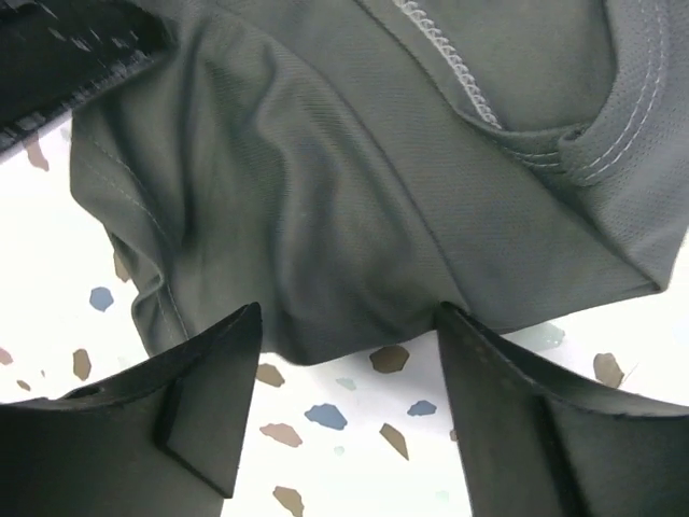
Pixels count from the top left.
<question>Camera distance of pixel 554,288?</question>
<answer>approximately 13.8 centimetres</answer>
<question>As seen in the photo, which lies farther from the camera: pixel 54,65 or pixel 253,262?</question>
<answer>pixel 253,262</answer>
<question>Ranking pixel 452,153 and pixel 31,180 by distance from the camera, which comes out farther?</question>
<answer>pixel 31,180</answer>
<question>So how far away from us is pixel 100,366 in this picture?</question>
<answer>approximately 21.5 centimetres</answer>
